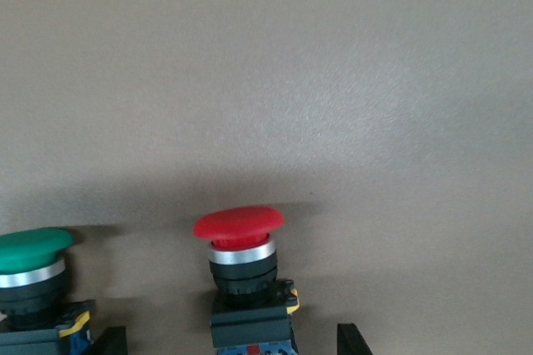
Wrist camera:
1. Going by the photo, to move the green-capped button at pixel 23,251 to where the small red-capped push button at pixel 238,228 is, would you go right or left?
right
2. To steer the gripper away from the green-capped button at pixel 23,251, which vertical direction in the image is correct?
down
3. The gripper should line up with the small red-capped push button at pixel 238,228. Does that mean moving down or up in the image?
up
